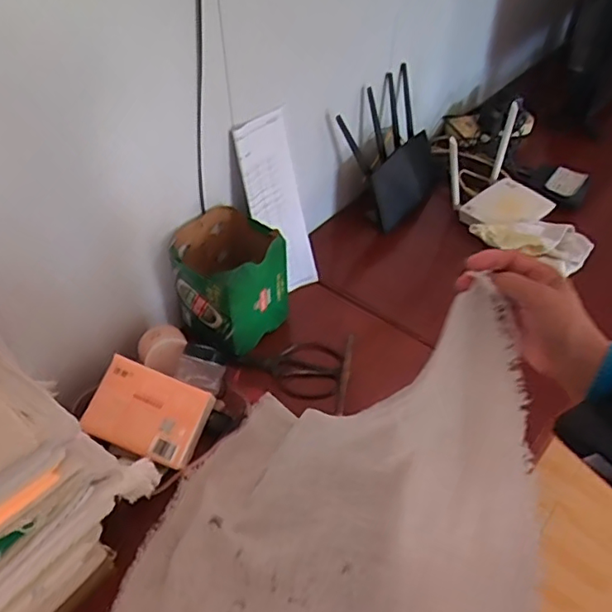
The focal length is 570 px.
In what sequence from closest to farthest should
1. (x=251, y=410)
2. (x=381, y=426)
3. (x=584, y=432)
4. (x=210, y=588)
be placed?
(x=584, y=432) < (x=210, y=588) < (x=381, y=426) < (x=251, y=410)

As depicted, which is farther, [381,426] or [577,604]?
[577,604]

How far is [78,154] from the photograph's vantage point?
727 mm

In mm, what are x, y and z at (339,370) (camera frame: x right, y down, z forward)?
(51, 97, 858)

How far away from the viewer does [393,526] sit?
65.5 cm

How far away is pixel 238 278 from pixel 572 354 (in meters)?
0.45

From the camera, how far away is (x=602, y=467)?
1.408 ft

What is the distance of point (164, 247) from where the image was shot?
32.78 inches

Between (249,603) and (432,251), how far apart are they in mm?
686

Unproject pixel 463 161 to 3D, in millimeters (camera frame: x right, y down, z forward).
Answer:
(330, -302, 1186)

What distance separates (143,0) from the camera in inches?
25.69

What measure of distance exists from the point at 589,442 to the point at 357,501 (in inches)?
12.14

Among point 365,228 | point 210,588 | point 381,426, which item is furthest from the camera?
point 365,228

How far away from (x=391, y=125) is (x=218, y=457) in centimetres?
71.8

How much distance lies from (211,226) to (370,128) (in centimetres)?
39.6

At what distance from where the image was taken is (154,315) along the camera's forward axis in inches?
34.02

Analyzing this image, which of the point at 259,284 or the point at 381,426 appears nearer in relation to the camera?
the point at 381,426

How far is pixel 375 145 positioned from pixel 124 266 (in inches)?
20.37

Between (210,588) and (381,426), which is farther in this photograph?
(381,426)

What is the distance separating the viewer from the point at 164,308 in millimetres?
872

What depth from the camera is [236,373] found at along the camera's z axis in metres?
0.86

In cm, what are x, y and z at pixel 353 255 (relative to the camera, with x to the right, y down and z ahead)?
(10.0, -10.7, 118.8)

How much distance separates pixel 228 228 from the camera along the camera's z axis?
2.874ft
